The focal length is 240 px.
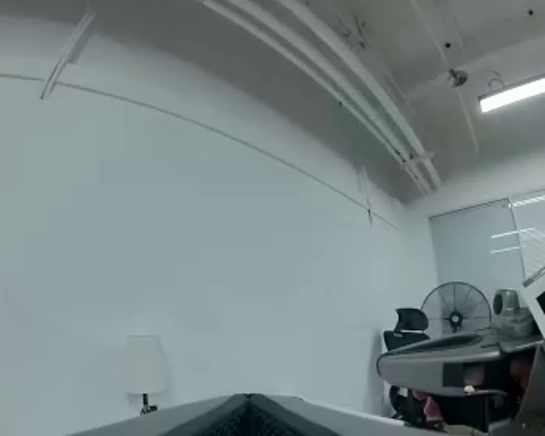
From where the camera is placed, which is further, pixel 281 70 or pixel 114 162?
pixel 281 70

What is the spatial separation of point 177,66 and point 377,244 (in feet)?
7.00

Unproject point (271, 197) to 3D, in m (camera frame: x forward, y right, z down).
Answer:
(1.418, -0.004, -0.121)

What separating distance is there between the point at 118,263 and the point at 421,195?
362.0 centimetres

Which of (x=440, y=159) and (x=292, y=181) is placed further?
(x=440, y=159)

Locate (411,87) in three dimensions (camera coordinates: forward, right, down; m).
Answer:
(2.360, 1.468, -1.448)

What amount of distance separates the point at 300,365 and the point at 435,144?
3.32m

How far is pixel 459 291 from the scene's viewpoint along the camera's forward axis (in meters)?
2.14

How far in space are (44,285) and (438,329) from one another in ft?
10.48

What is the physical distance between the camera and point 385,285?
2.12 m

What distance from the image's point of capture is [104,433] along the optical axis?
0.151 ft

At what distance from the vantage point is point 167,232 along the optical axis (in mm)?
923

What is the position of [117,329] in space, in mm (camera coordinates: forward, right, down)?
(653, -540, 365)

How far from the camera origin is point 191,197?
1.06 m

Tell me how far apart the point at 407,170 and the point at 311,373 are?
245.6 centimetres

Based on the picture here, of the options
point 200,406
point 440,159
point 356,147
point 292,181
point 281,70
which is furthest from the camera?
point 440,159

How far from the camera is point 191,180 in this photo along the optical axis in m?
1.09

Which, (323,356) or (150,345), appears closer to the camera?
(150,345)

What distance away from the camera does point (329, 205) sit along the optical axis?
1832 mm

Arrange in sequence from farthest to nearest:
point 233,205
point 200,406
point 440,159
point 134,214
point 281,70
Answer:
1. point 440,159
2. point 281,70
3. point 233,205
4. point 134,214
5. point 200,406

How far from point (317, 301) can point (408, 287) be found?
1821 mm

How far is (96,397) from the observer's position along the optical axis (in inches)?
19.96

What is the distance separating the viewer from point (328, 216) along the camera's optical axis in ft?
5.80
